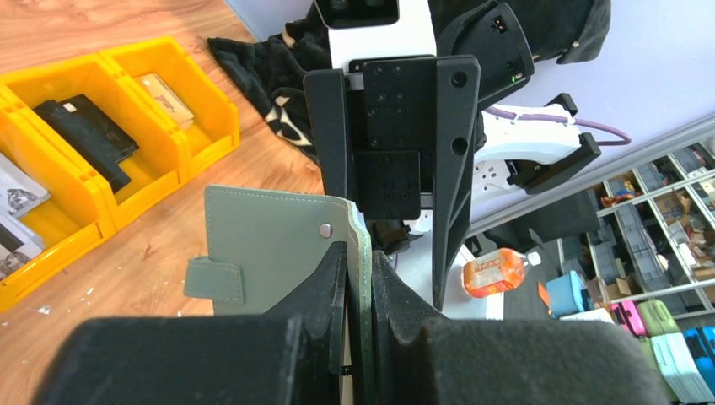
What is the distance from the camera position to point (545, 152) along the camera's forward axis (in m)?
0.432

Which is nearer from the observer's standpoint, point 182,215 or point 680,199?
point 182,215

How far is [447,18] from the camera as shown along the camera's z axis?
546mm

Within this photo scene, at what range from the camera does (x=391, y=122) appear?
206 mm

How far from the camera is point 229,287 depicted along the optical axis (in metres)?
0.178

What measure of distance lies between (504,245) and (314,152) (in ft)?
6.876

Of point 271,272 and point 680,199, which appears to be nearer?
point 271,272

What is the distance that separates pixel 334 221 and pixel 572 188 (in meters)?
0.847

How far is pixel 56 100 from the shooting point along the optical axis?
0.429 metres

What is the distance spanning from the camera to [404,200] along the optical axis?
22.6cm

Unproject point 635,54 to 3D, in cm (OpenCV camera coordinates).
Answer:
(50.2, -28.1, 66.5)

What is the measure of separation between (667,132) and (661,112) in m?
0.048

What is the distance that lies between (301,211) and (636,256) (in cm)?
531.6

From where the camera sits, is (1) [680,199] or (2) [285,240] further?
(1) [680,199]

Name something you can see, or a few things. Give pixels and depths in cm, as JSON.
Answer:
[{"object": "pale sage-green card holder", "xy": [270, 245], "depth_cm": 17.3}]

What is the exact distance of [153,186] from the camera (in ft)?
1.482

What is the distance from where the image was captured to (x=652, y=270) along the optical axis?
13.413ft

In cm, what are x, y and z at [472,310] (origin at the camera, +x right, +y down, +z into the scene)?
(29.3, 27.9, 97.8)
